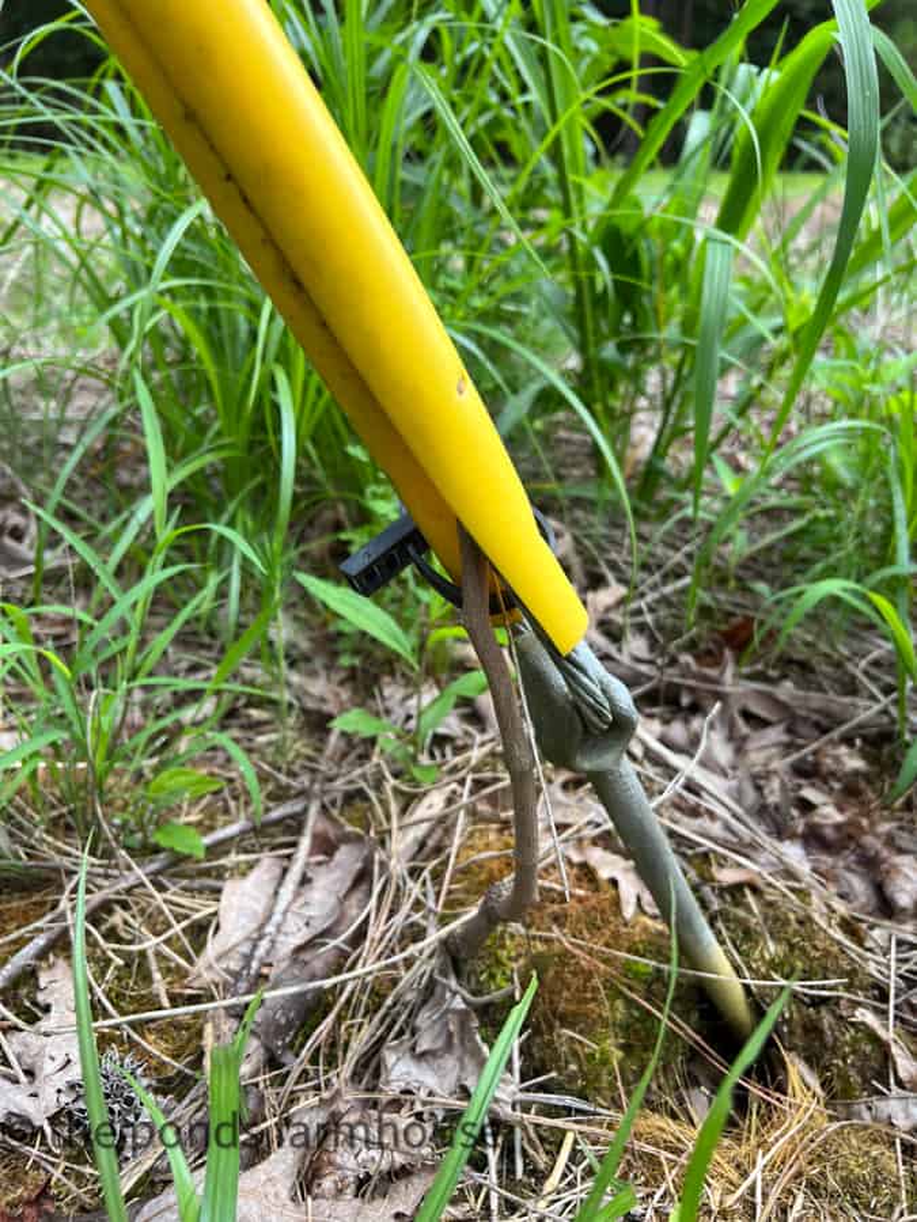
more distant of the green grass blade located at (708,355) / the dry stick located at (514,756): the green grass blade
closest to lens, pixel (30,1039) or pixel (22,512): pixel (30,1039)
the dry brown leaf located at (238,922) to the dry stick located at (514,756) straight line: 8.4 inches
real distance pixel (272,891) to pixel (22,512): 15.4 inches
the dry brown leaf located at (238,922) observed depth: 23.9 inches
